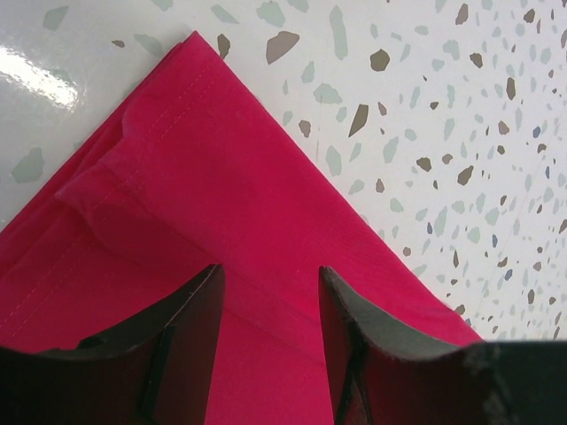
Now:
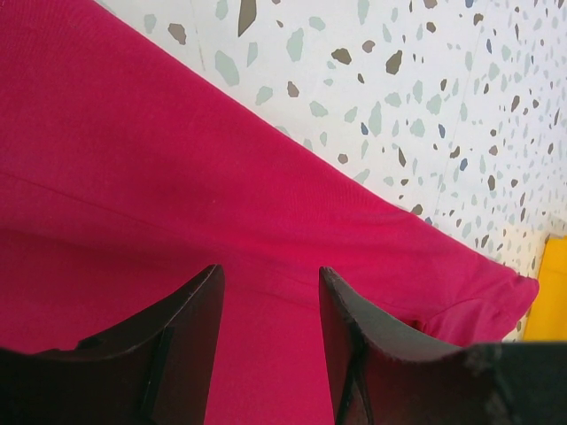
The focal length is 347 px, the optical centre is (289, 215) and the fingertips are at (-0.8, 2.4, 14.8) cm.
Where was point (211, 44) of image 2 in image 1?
[327, 140]
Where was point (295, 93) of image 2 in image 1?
[381, 189]
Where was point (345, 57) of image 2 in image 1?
[426, 165]
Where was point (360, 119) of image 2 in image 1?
[427, 220]
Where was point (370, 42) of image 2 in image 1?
[449, 156]
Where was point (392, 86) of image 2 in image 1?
[460, 195]
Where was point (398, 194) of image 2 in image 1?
[446, 292]
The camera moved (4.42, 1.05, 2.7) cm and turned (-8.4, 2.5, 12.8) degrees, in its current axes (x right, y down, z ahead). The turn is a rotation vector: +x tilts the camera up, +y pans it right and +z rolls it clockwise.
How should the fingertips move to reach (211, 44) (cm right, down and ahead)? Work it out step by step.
In image 1: (327, 140)
Lens distortion: small
Corrected for the turn = (327, 140) rotated by (8.4, -2.5, -12.8) degrees = (289, 80)
Disparity in x = 289 − 211 = 78 px
Pixels from centre = 289 − 289 = 0 px
Depth = (focal length × move right − pixels from centre × move ahead) / disparity = (347 × 4.42 − 0 × 2.7) / 78 = (1533.74 − 0) / 78 = 1533.74 / 78 = 19.7 cm
Right of the camera ≈ -4.5 cm
Down from the camera ≈ -9.8 cm
From the fingertips = (right, down, depth) − fingertips = (-4.5, -9.8, 19.7) − (-0.8, 2.4, 14.8) = (-3.7, -12.2, 4.9) cm
If I closed now, would that point be between the fingertips? no
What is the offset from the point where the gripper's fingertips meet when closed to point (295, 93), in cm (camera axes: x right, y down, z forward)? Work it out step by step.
In image 1: (381, 189)
Lens distortion: small
Corrected for the turn = (381, 189) rotated by (8.4, -2.5, -12.8) degrees = (353, 119)
Disparity in x = 353 − 295 = 58 px
Pixels from centre = 353 − 289 = 64 px
Depth = (focal length × move right − pixels from centre × move ahead) / disparity = (347 × 4.42 − 64 × 2.7) / 58 = (1533.74 − 172.8) / 58 = 1360.94 / 58 = 23.5 cm
Right of the camera = (x − centre x) × depth / focal length = (295 − 289) × 23.5 / 347 = 0.4 cm
Down from the camera = (y − centre y) × depth / focal length = (93 − 215) × 23.5 / 347 = -8.3 cm
From the fingertips = (right, down, depth) − fingertips = (0.4, -8.3, 23.5) − (-0.8, 2.4, 14.8) = (1.2, -10.7, 8.7) cm
If I closed now, would that point be between the fingertips? no
